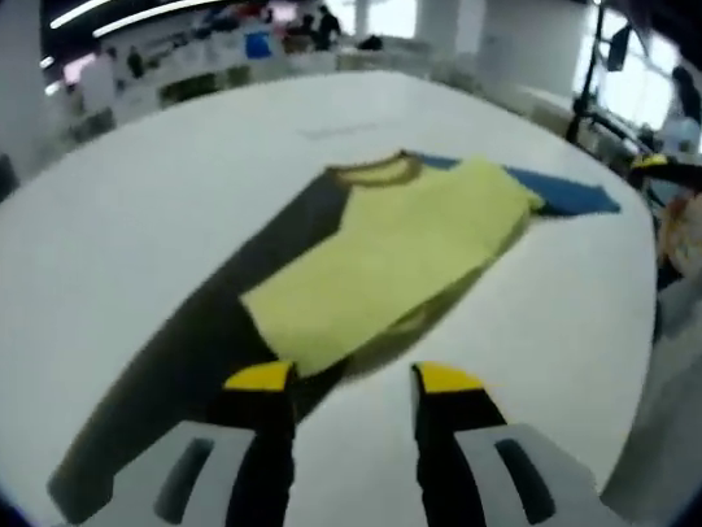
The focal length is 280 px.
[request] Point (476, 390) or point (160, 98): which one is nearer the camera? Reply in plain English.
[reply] Closer: point (476, 390)
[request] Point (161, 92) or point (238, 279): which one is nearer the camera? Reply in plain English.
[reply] Closer: point (238, 279)
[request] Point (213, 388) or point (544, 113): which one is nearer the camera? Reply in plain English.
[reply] Closer: point (213, 388)
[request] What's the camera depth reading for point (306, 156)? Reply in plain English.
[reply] Estimated at 36.8 centimeters.
